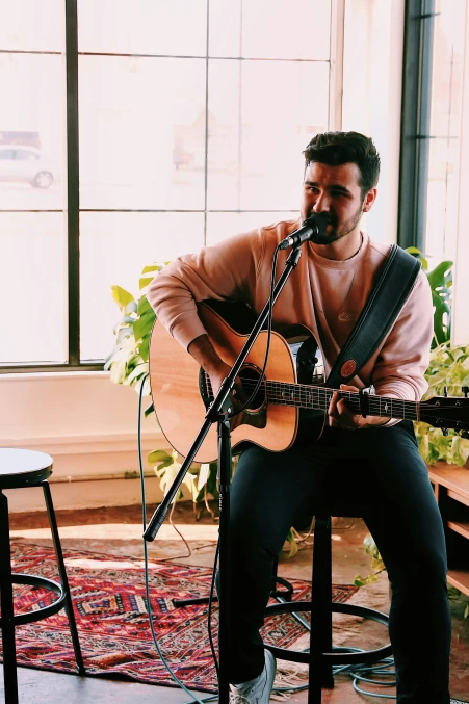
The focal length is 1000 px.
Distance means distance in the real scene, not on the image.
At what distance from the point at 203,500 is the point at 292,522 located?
2037 millimetres

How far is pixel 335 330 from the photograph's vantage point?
2.41 metres

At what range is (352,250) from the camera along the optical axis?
2438 mm

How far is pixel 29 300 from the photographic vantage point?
432 cm

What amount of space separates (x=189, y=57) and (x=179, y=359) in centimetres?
207

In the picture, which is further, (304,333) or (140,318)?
(140,318)

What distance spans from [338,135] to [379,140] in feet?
6.24

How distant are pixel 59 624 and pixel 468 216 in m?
1.97

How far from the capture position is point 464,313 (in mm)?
3600

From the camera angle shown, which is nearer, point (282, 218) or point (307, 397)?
point (307, 397)

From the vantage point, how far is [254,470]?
2.26 metres

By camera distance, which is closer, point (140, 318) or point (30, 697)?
point (30, 697)

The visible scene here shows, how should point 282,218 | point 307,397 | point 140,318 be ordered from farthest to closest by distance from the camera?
point 282,218 → point 140,318 → point 307,397

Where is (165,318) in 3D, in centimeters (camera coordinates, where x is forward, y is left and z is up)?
(257, 18, 9)

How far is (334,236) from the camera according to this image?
227 centimetres

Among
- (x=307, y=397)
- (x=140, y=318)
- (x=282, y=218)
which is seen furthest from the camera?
(x=282, y=218)

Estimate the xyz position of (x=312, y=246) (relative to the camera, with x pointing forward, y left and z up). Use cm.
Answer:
(247, -19, 26)

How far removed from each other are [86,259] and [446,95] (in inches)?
64.2

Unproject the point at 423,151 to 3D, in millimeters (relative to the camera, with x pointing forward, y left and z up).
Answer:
(4133, -779, 826)

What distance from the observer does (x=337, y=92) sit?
4449 mm

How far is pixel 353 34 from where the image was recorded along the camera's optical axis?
14.1 ft

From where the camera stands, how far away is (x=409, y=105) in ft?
13.6

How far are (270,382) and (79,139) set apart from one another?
2270 millimetres
